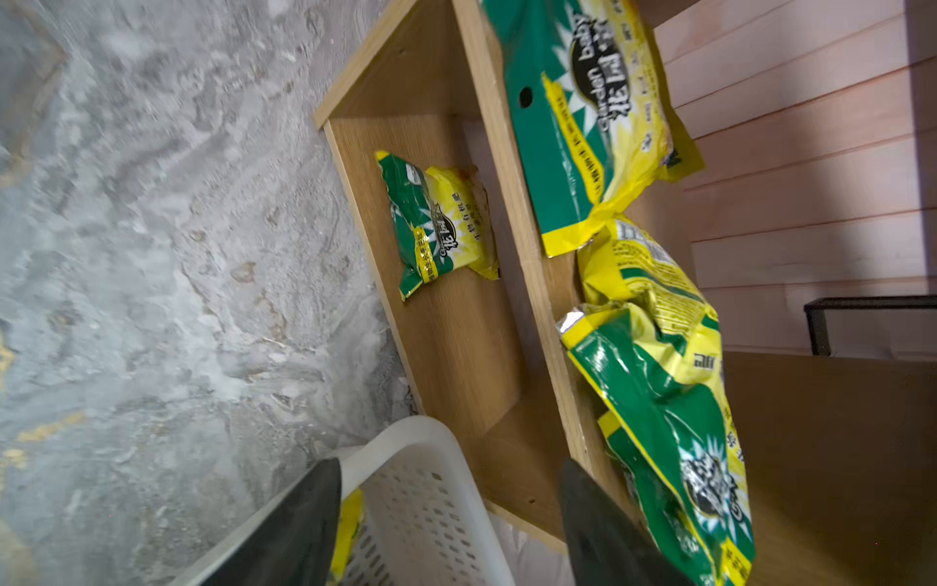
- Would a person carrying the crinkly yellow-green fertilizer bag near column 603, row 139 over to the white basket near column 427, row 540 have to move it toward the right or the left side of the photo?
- Left.
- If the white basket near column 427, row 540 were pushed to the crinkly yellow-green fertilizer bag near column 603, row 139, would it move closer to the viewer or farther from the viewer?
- Closer.
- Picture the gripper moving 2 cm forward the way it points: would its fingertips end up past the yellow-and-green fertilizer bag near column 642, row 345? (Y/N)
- N.
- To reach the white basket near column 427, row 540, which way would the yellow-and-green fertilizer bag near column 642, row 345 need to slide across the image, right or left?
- Left.
